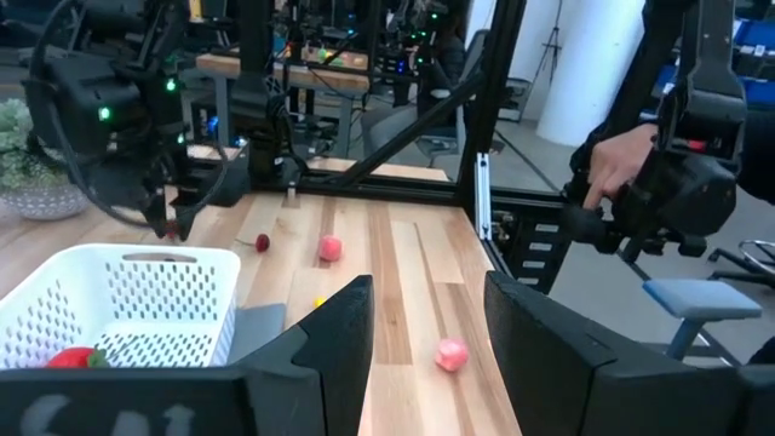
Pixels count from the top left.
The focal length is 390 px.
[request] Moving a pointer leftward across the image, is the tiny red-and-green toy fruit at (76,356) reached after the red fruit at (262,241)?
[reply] yes
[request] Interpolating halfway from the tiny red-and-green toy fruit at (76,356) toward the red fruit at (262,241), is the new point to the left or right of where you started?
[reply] right
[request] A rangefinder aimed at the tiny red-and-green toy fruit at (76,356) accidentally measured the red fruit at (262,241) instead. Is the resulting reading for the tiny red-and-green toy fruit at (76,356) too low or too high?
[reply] too high
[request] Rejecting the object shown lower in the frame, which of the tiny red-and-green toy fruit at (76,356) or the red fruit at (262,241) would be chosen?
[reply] the red fruit
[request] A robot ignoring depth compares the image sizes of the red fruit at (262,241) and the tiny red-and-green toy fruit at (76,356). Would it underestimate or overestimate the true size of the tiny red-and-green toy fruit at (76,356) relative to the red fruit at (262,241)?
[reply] overestimate
